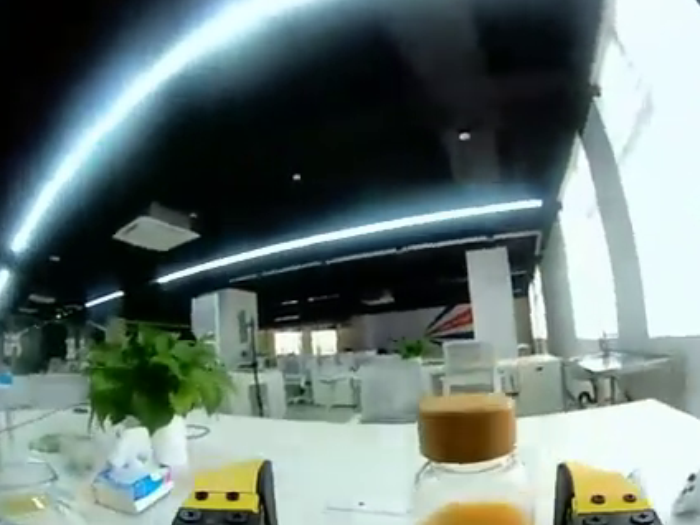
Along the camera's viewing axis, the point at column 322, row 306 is 5.4m out.
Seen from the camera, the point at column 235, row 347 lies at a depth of 4.9m.
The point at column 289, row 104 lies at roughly 2.5m from the camera.
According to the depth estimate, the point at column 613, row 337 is 2.0m from the camera.
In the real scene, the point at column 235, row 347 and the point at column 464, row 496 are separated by 5.3m, point to point.
